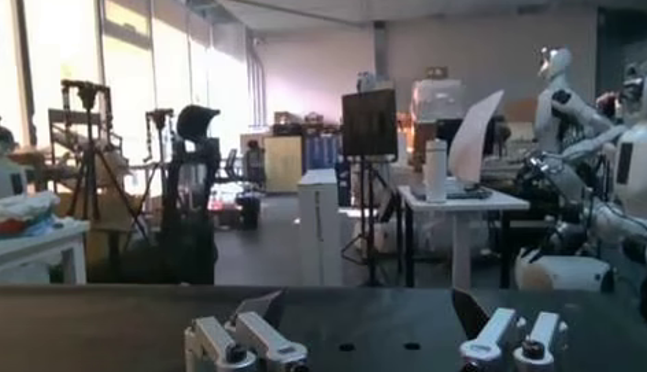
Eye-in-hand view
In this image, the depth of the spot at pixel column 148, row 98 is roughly 6.95 m.
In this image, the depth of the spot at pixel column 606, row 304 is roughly 0.56 m.
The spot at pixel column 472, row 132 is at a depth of 2.54 m.
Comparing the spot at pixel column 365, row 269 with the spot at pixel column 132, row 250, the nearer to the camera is the spot at pixel column 132, row 250.
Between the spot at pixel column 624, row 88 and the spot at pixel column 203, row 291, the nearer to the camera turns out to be the spot at pixel column 203, row 291.
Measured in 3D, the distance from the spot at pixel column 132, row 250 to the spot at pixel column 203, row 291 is 1.55 m.
